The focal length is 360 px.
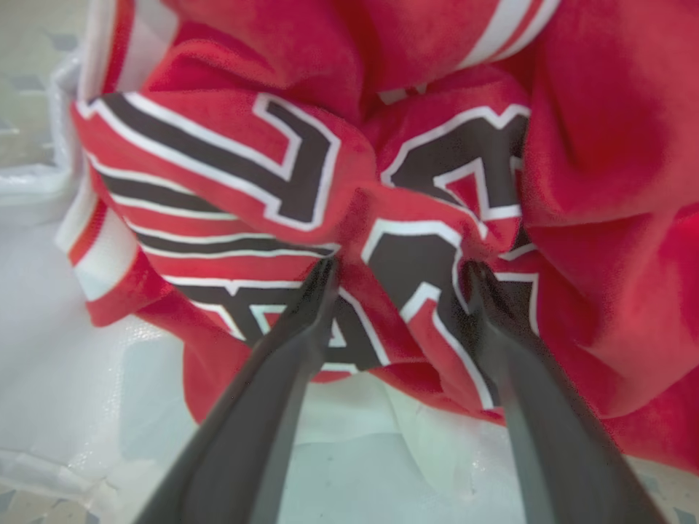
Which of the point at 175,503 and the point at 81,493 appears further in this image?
the point at 81,493

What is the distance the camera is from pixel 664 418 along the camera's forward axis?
0.10m

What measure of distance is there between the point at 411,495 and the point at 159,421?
0.334ft

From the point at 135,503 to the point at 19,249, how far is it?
99mm

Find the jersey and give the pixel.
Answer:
(218,168)

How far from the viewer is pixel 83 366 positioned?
0.13m

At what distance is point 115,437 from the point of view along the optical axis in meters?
0.14

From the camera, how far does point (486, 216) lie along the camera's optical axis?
88mm

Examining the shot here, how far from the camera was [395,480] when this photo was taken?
0.470 feet

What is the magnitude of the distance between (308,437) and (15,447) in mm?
95

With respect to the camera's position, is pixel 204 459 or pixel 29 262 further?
pixel 29 262

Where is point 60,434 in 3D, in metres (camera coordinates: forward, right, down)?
(0.131, -0.100, 0.059)

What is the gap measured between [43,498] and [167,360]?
0.06 m

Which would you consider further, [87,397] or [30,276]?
[87,397]

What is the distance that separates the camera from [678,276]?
0.08 metres

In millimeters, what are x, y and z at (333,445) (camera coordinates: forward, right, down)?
(141, -6, 71)

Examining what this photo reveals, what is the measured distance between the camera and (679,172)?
6.0cm

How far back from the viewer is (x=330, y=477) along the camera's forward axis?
14.0 cm
